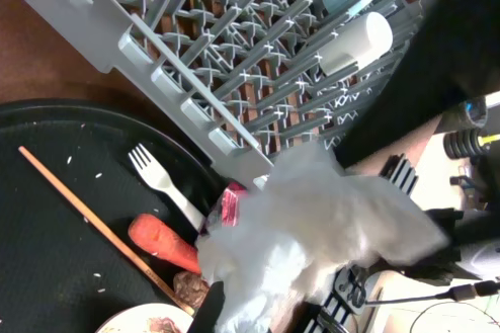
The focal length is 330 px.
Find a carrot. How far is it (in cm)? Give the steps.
Position in the image: (154, 237)
Endpoints: (159, 257), (176, 234)
Span in pixels = sqrt((176 - 159)^2 + (257 - 234)^2) = 29 px
Physical span: about 2.9 cm
Distance = focal length * physical span / span in pixels = 330 * 2.9 / 29 = 33.0 cm
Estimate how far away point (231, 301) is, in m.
0.078
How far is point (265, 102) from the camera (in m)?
0.437
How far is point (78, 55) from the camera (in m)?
0.345
